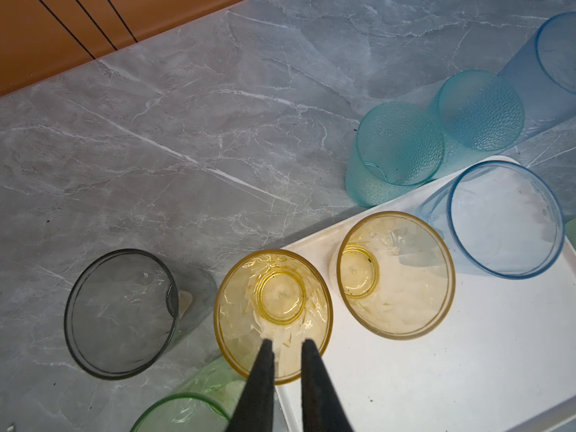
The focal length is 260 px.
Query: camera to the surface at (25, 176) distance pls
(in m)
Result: Looks like 0.364 m.
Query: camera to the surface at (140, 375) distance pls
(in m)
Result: Looks like 0.313 m.
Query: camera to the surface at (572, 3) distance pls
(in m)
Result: Looks like 0.391 m.
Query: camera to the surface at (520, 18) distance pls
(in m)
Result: Looks like 0.389 m.
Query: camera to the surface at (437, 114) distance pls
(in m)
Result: Looks like 0.240 m.
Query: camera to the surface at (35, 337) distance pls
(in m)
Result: Looks like 0.324 m.
